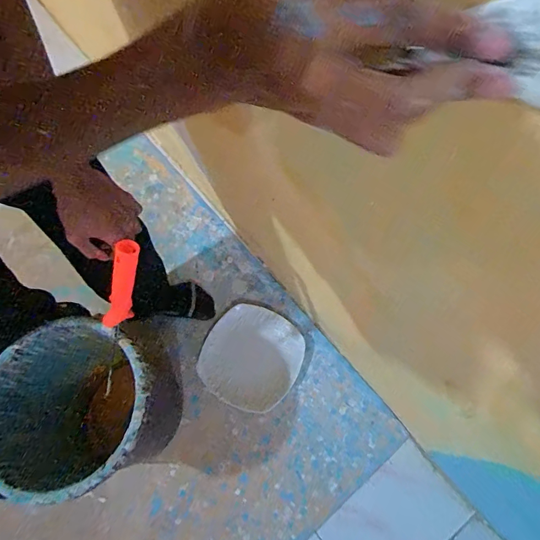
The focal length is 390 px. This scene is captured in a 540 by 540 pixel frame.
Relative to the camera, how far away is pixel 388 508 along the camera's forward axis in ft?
2.740

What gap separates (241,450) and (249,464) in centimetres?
3.7

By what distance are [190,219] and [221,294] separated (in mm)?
239

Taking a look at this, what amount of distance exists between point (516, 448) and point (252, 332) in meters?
0.626

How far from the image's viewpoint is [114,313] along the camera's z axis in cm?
60.5

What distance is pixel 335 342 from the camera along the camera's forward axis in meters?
0.894

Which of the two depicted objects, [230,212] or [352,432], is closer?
[352,432]

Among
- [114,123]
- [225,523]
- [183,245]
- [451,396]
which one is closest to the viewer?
[114,123]

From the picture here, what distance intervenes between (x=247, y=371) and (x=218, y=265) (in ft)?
0.945

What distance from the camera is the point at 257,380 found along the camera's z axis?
90.6 centimetres

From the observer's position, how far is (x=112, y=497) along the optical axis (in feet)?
2.985

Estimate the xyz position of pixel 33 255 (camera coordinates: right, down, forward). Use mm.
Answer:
(-674, -42, 1140)

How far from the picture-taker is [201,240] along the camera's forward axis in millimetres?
1074

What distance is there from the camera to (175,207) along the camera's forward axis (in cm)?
111.2

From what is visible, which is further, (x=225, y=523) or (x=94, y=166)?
(x=225, y=523)

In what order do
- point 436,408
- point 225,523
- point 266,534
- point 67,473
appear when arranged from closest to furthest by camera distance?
point 436,408, point 67,473, point 266,534, point 225,523

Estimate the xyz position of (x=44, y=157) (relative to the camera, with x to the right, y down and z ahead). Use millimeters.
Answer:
(-283, -143, 503)

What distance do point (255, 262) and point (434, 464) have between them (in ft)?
2.044

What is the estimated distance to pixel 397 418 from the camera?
863 millimetres

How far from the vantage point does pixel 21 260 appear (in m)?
1.120

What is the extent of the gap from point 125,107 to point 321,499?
0.836 metres

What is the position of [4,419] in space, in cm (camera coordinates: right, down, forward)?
(-58.7, 33.1, 89.0)

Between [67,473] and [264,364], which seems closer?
[67,473]
